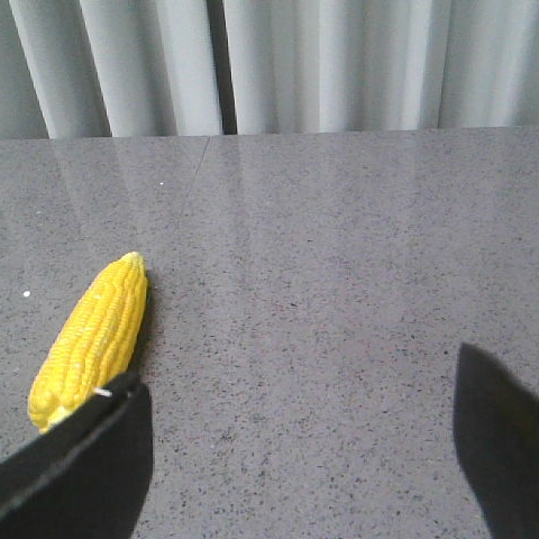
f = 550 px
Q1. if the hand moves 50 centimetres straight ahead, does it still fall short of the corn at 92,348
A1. no

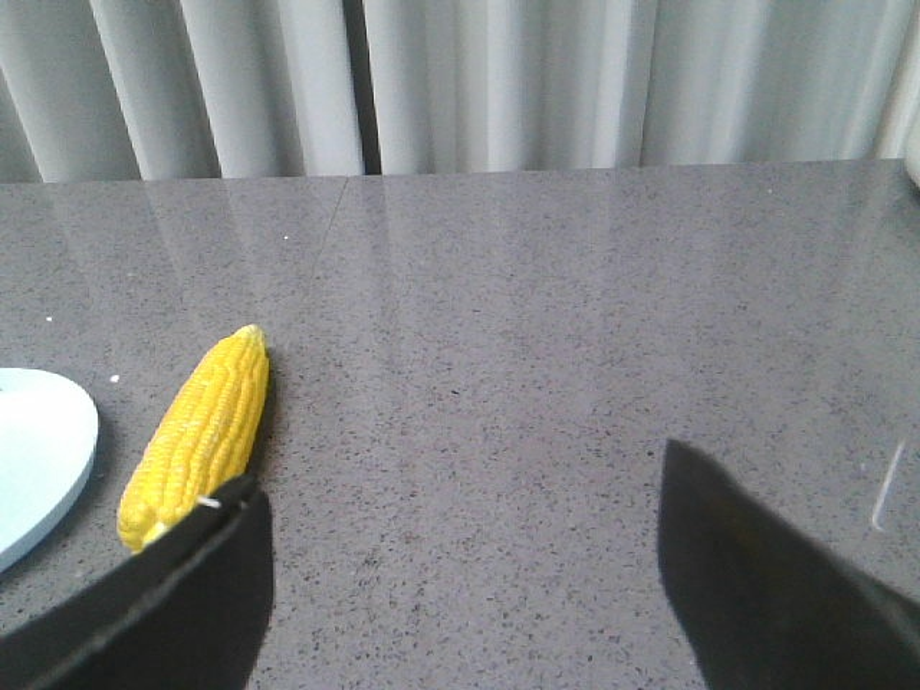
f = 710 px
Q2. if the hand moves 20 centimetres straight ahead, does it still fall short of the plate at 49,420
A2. yes

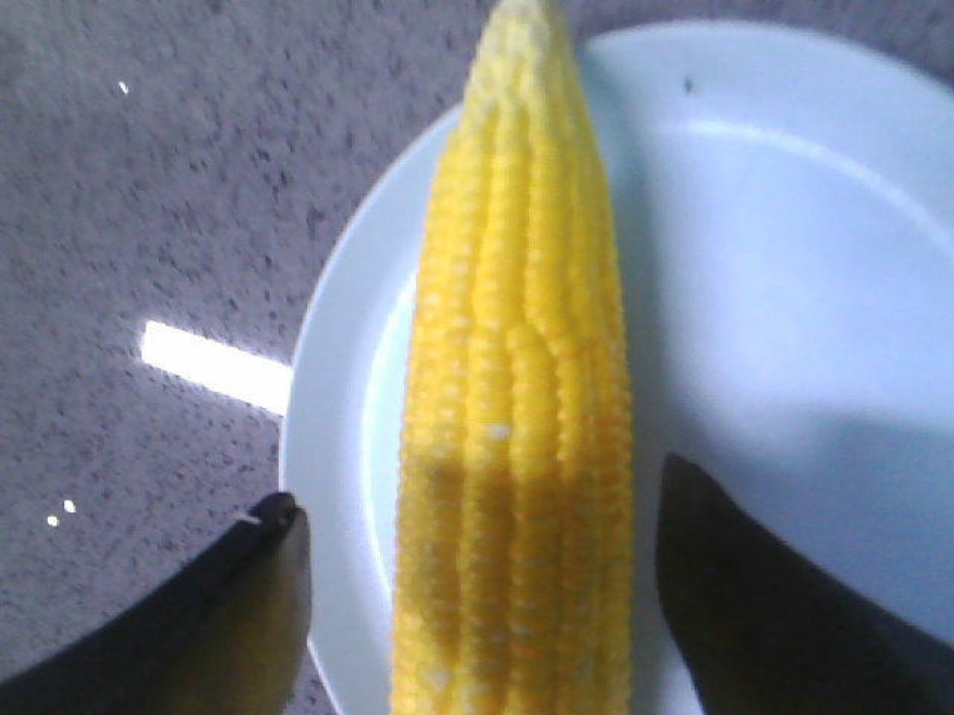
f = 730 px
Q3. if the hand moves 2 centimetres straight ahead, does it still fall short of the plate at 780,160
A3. yes

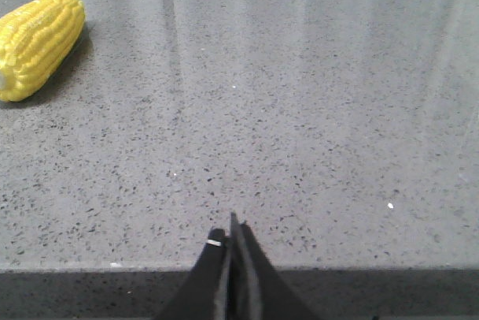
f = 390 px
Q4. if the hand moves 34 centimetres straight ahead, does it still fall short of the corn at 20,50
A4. no

